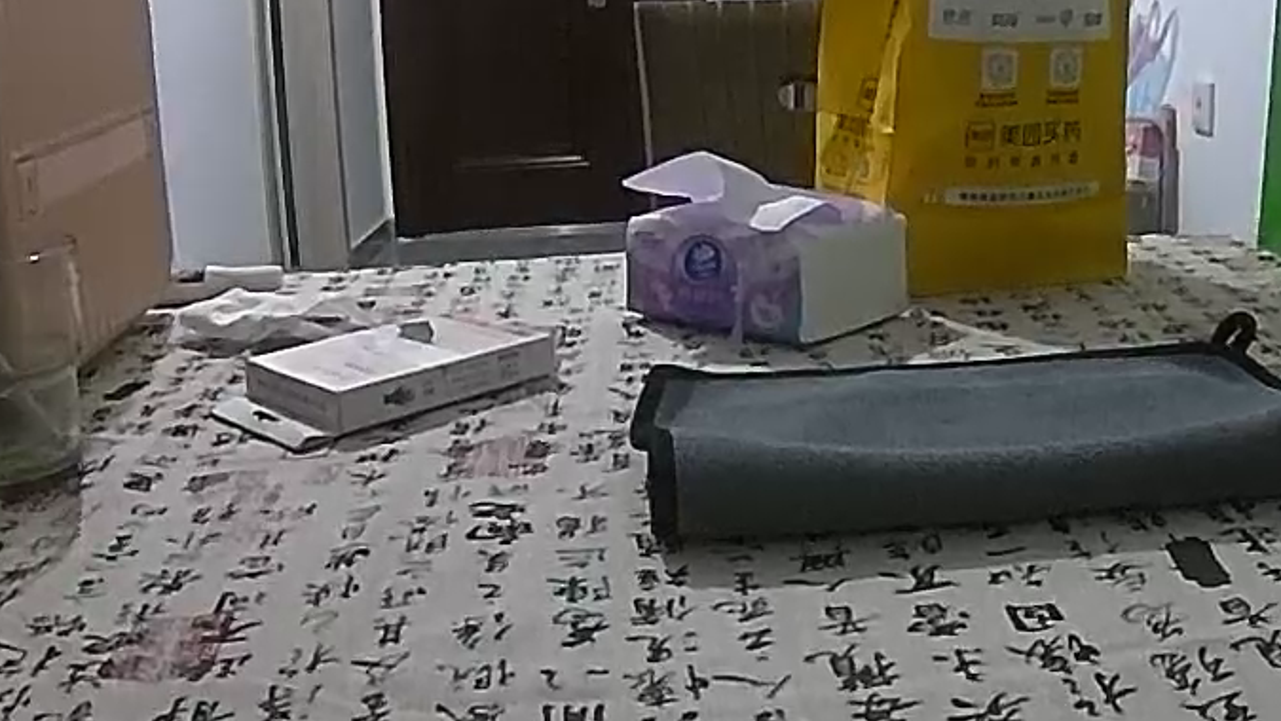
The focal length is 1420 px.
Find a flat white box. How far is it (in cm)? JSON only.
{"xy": [399, 370], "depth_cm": 64.9}
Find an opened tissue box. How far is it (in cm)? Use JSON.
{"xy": [763, 253], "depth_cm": 75.0}
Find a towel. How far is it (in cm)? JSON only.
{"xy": [1016, 437], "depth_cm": 57.2}
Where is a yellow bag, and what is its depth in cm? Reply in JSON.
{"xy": [982, 38], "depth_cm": 80.1}
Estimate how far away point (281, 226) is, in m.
3.876
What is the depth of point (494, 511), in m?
0.541
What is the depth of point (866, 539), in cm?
51.3
